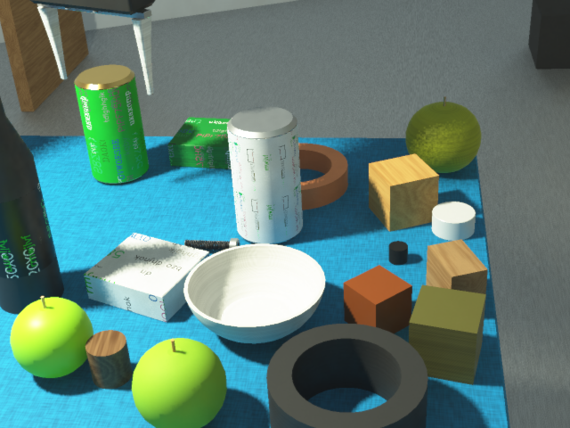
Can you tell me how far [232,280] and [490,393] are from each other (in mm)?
241

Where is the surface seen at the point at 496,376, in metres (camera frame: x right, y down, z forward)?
(0.161, 0.124, 0.642)

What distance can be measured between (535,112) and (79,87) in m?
2.158

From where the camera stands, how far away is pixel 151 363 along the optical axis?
58.3 centimetres

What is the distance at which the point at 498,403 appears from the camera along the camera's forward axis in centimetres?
61.7

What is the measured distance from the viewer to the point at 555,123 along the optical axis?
269.0 cm

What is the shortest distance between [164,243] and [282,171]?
0.425 feet

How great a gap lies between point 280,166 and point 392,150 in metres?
0.245

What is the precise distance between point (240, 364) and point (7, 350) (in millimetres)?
201

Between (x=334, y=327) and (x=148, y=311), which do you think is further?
(x=148, y=311)

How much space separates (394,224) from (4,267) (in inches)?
14.53

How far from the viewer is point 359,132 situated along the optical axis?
271.7 centimetres

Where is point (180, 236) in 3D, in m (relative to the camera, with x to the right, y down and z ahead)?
(-0.106, 0.023, 0.839)

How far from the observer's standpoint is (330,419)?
1.788ft

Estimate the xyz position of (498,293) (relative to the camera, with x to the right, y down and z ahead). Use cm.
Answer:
(49.0, 18.3, 193.9)

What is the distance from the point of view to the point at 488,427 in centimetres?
59.7

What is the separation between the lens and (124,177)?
0.935 meters

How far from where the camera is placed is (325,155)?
0.923 meters

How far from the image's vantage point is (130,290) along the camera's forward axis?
0.721 m
